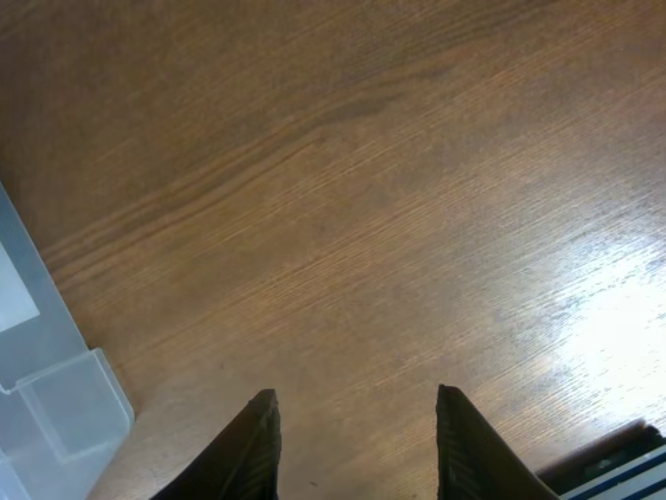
Operator: How far is it, along the gripper's heading, from the fingertips to the container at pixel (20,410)?
Robot: Estimated 19.3 centimeters.
Operator: right of the claw: the container?
Robot: Nope
